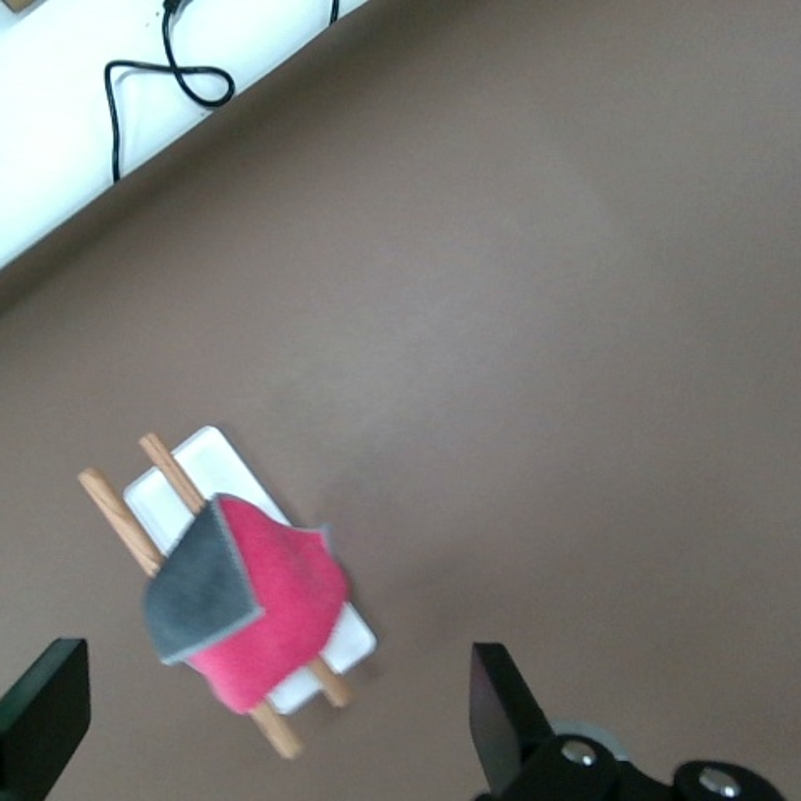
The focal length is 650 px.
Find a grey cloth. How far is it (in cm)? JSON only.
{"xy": [197, 599], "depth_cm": 42.3}
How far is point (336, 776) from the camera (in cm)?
54.0
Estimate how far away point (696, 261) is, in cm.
53.6
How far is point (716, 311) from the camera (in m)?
0.53
